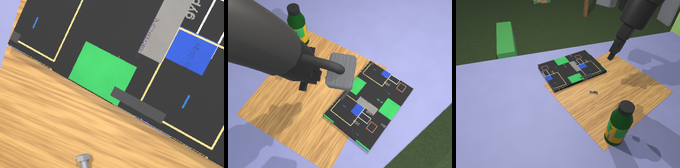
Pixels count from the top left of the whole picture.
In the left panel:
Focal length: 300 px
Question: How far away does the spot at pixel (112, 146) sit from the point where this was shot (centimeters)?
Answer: 22.7 cm

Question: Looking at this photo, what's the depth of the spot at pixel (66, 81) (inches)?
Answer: 9.7 in

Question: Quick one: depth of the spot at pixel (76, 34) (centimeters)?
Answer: 23.4 cm

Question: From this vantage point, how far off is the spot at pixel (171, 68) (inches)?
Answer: 8.1 in

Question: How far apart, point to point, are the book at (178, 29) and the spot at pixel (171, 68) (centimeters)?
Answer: 2.7 cm

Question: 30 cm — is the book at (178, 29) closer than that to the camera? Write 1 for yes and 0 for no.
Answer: 1

